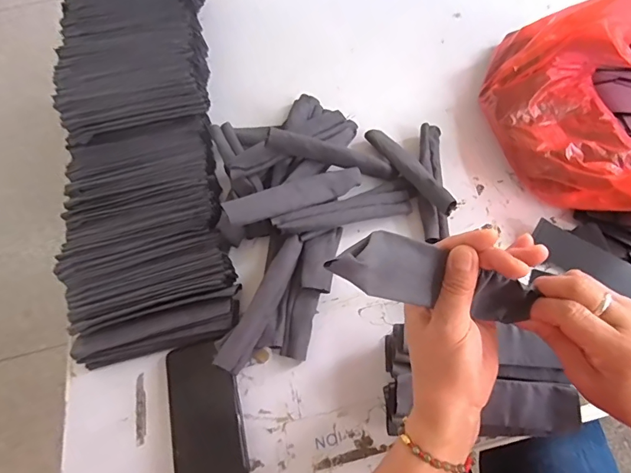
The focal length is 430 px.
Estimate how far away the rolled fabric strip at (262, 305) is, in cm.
52.6
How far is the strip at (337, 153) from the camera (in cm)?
59.3
